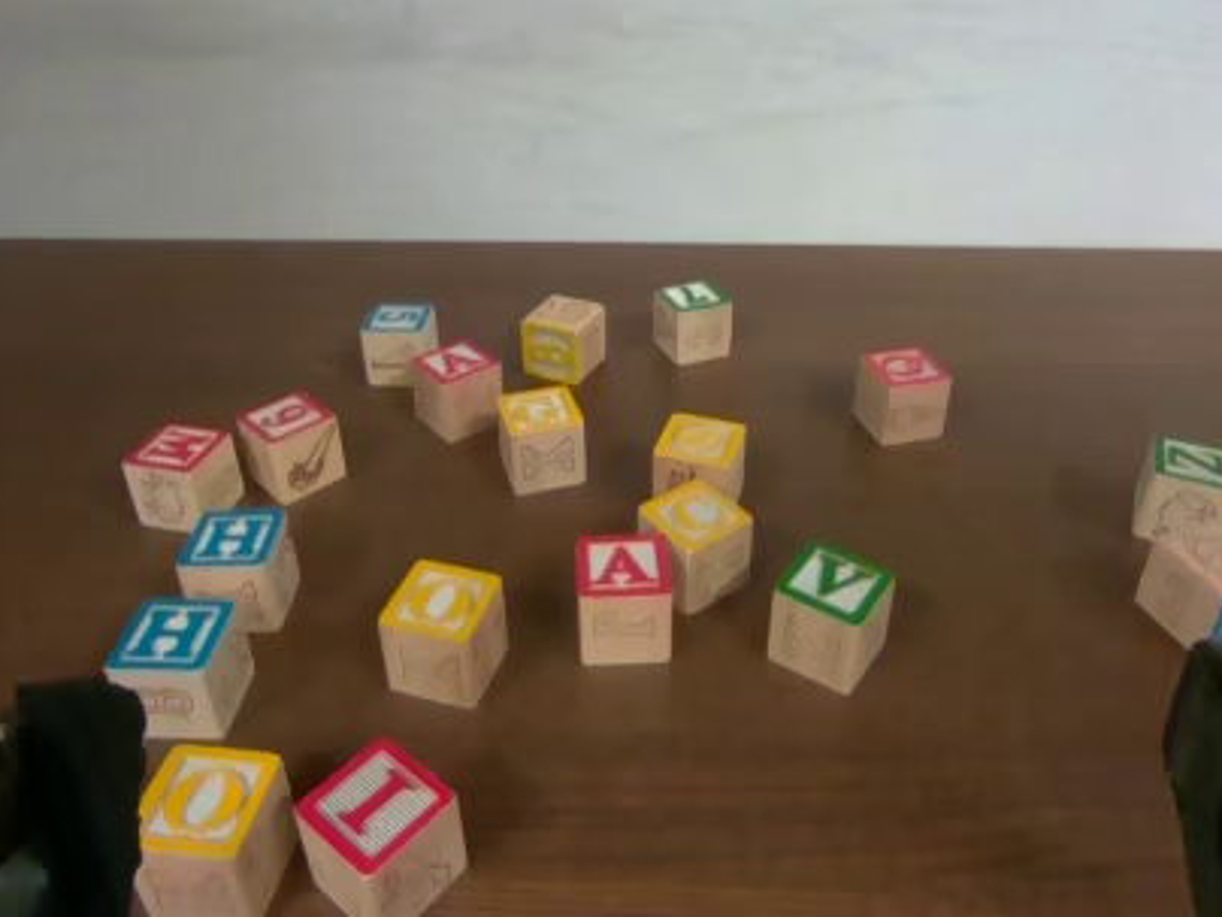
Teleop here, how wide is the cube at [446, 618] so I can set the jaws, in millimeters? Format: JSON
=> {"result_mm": 43}
